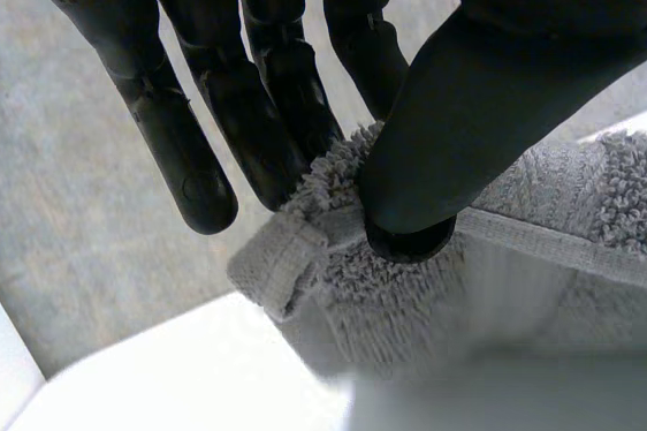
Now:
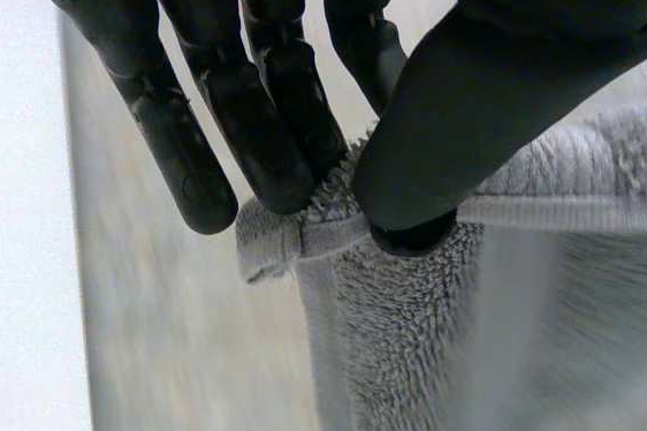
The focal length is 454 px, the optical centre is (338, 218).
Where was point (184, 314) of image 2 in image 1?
[28, 129]
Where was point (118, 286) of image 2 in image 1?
out of view
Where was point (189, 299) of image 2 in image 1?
[27, 113]
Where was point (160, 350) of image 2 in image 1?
[15, 170]
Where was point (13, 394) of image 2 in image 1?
out of view
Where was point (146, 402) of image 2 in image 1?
[20, 220]
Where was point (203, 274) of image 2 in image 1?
[33, 86]
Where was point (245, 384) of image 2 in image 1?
[113, 183]
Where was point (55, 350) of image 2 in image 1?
out of view
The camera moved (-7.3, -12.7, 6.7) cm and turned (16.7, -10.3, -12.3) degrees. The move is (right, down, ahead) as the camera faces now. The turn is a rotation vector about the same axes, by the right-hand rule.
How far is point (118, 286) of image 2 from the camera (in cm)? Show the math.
Same point in image 1: out of view, so can't triangulate
Depth ≈ 57.4 cm
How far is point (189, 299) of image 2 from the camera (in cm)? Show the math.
Same point in image 1: (27, 113)
Lens distortion: small
With the camera's turn undone = (27, 113) rotated by (-16.7, 10.3, 12.3) degrees = (155, 202)
Parallax in y = 202 - 299 = -97 px
Pixels from centre = 202 - 218 = -16 px
Depth = (focal length · move down - pixels from centre · move ahead) / parallax = (454 · (-12.7) - (-16) · 6.7) / (-97) = (-5765.8 - (-107.2)) / (-97) = -5658.6 / (-97) = 58.3 cm
